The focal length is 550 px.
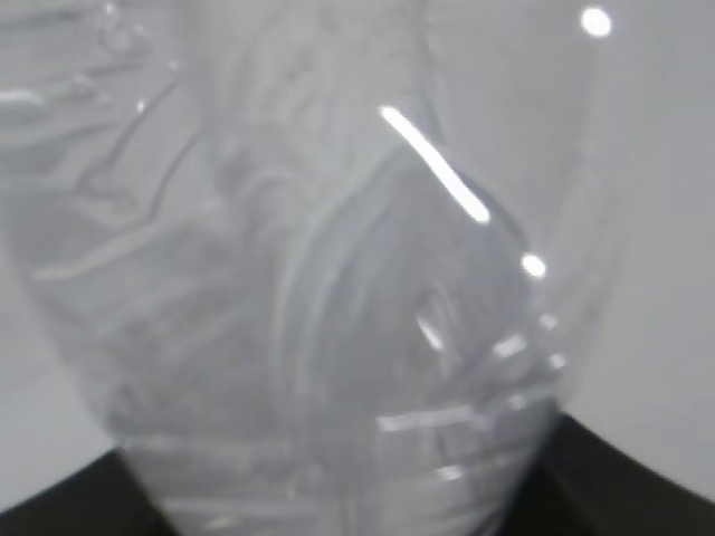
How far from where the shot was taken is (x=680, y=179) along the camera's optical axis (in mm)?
325

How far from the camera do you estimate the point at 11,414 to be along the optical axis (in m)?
0.298

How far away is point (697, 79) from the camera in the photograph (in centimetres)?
34.7

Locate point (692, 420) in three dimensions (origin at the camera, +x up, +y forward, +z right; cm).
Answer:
(-8.7, 27.9, 16.8)

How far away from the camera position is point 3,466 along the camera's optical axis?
29.2cm

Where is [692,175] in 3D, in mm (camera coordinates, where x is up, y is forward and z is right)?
(42, 324, 194)

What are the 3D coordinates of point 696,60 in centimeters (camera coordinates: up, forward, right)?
(11.9, 35.1, 21.4)

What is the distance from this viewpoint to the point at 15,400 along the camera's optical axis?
300 mm

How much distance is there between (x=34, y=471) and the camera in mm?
298

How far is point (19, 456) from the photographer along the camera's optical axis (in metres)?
0.296

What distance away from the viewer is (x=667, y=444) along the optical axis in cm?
27.6

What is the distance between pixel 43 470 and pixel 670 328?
1.138ft

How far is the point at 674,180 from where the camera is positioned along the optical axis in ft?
1.069
